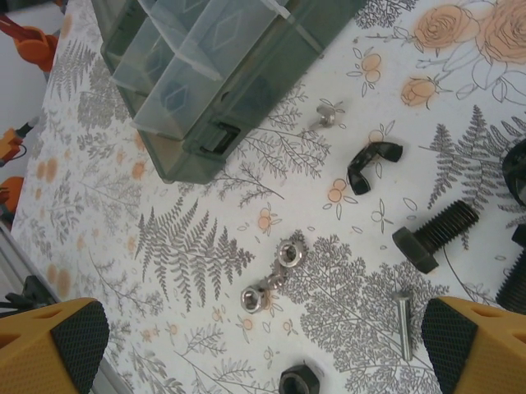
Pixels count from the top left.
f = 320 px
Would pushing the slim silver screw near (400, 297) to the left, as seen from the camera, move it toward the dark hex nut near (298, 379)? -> Yes
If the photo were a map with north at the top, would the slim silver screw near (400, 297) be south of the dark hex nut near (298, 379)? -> No
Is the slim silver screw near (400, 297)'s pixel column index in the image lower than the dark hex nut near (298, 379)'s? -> No
